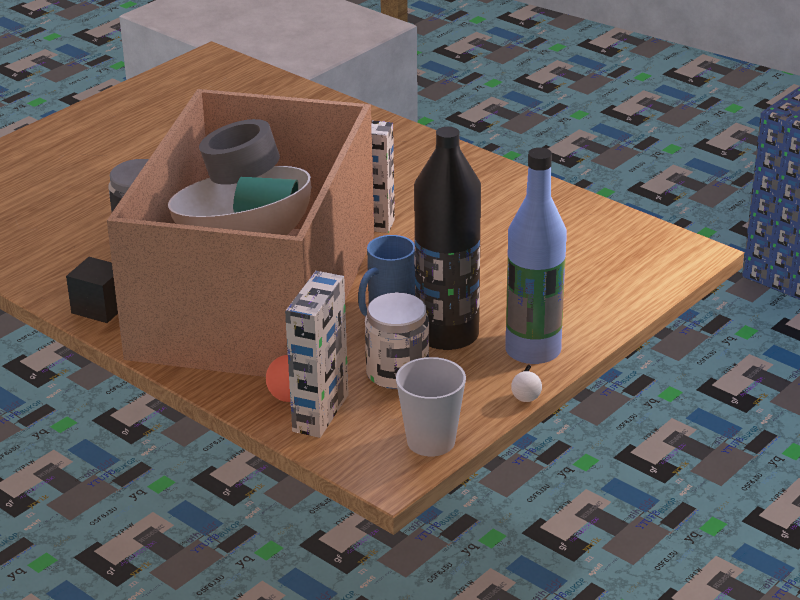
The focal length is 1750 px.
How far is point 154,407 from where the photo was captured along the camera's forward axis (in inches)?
143.80

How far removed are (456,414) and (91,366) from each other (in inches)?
69.72

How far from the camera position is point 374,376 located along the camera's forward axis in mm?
2306

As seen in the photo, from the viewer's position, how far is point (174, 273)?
7.465 feet

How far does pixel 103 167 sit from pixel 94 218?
0.524 ft

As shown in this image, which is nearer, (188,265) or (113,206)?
(188,265)

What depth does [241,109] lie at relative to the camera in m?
2.553

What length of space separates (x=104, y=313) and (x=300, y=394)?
388 millimetres

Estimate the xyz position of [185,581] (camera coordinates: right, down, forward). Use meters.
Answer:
(-0.393, 0.515, 3.211)

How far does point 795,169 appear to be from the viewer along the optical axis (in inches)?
149.74

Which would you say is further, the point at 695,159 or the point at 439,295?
the point at 695,159

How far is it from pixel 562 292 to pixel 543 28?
2.971 metres

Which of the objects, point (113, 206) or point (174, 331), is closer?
point (174, 331)

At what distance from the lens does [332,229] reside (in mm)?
2361

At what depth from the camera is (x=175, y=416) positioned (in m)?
3.626

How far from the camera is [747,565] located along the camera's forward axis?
3227mm

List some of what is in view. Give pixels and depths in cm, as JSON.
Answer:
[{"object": "jar", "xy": [394, 336], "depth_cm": 225.8}, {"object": "bottle", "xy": [448, 243], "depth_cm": 228.9}]

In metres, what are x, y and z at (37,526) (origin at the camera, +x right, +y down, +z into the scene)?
(-0.691, 0.432, 3.344)
